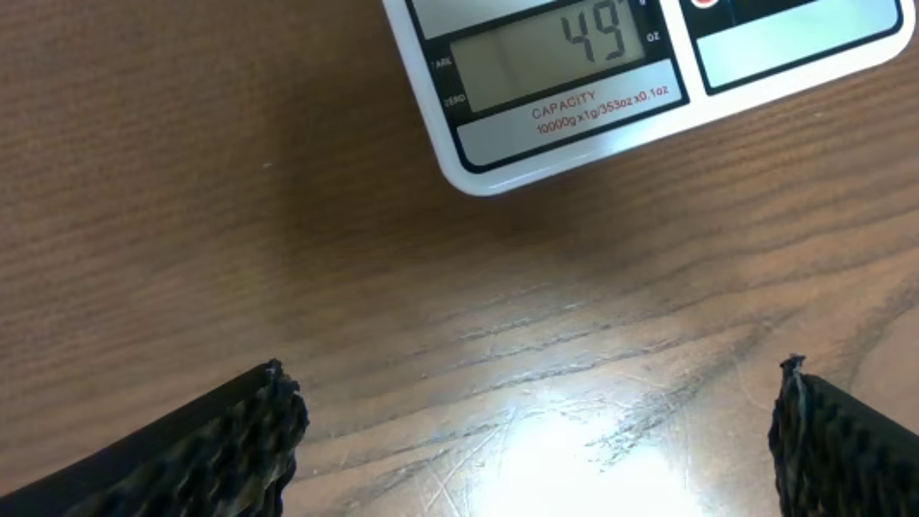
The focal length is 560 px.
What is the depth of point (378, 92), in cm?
16.5
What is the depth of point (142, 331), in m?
0.155
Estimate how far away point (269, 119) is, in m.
0.161
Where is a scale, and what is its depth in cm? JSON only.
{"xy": [609, 19], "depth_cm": 15.5}
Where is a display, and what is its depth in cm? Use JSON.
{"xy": [578, 40], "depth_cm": 15.4}
